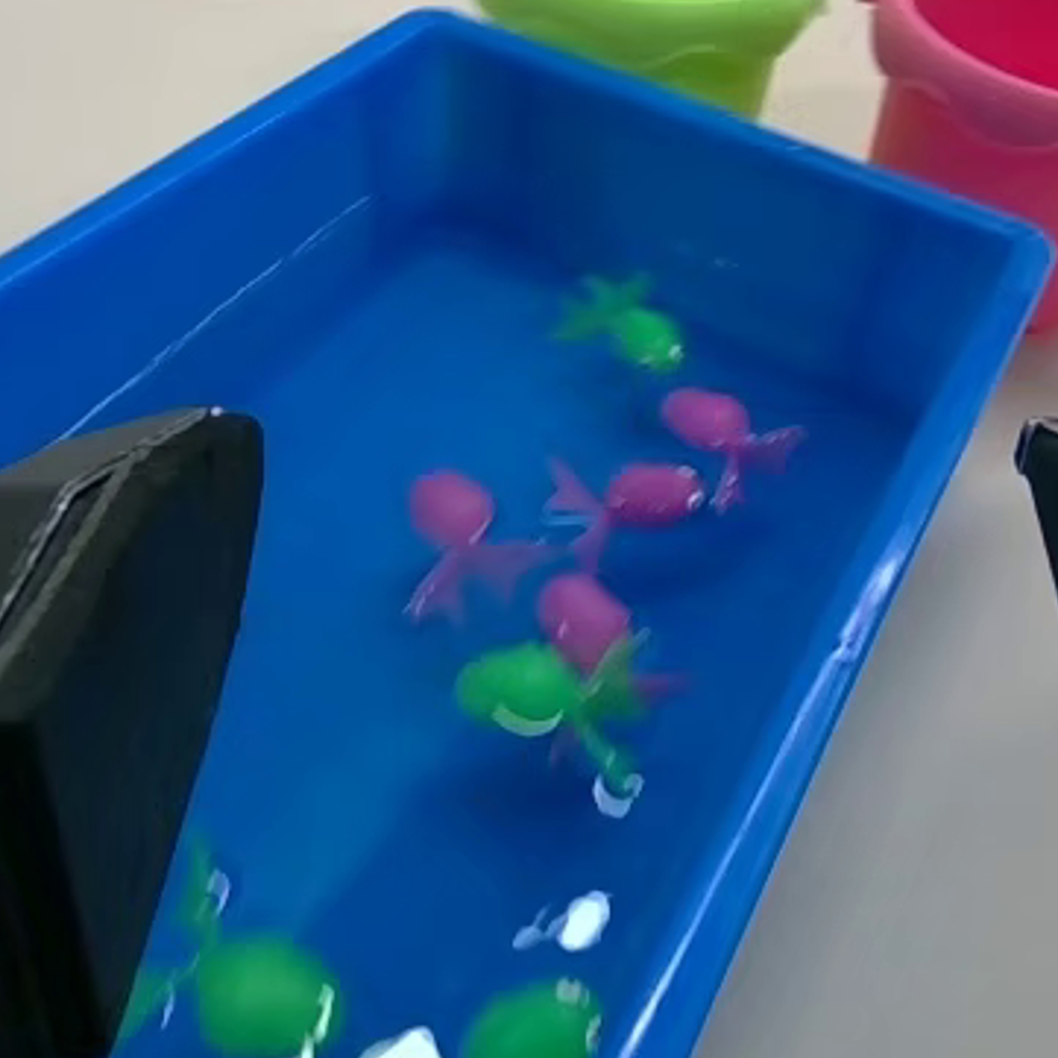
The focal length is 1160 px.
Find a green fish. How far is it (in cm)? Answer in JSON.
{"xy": [643, 335], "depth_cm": 34.4}
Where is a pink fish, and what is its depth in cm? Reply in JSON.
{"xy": [455, 511], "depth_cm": 28.7}
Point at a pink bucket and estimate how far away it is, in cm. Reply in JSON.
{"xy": [1053, 130], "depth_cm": 33.2}
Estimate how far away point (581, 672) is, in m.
0.255
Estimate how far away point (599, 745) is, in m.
0.245
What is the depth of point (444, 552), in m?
0.279
